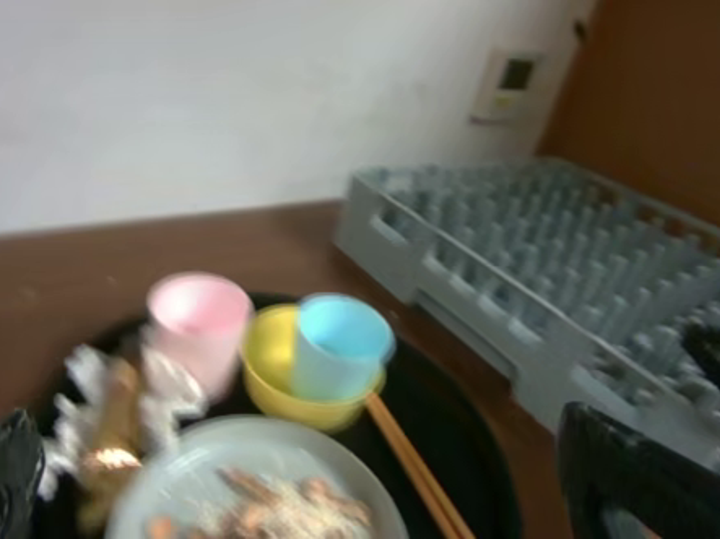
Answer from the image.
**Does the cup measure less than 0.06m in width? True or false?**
false

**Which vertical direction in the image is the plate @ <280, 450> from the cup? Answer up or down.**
down

